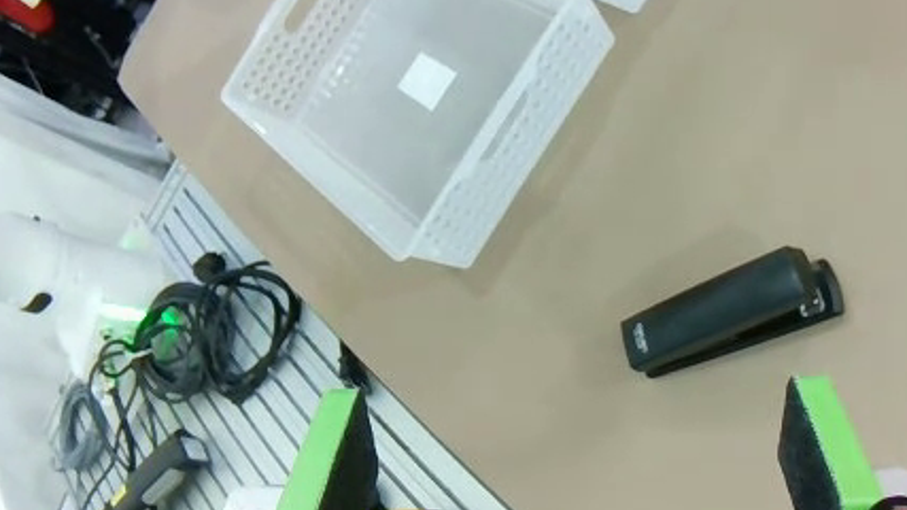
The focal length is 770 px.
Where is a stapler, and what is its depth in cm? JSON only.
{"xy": [736, 311], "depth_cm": 38.2}
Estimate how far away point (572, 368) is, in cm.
46.9
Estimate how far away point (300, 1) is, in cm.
64.2
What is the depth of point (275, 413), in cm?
76.1
